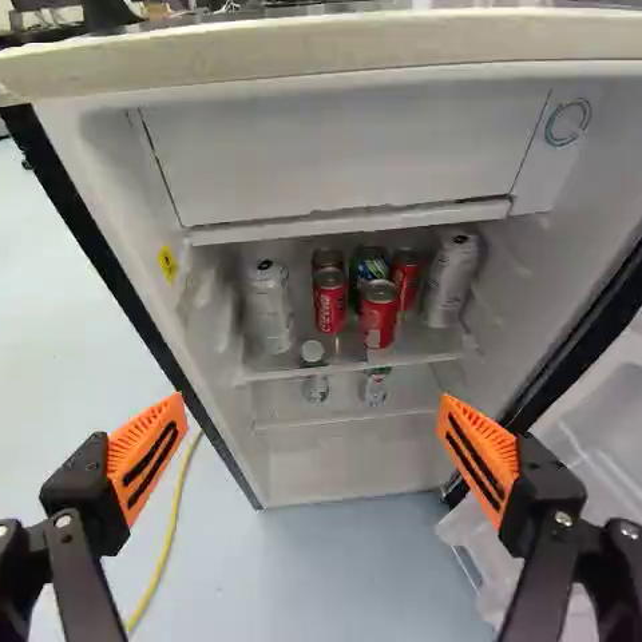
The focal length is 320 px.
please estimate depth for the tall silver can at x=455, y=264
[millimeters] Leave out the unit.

453

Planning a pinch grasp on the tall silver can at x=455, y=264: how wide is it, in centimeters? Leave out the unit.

6.3

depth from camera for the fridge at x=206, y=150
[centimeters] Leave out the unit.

26.0

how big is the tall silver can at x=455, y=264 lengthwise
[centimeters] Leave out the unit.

15.9

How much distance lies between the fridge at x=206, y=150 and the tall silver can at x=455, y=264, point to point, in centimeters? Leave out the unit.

35.1

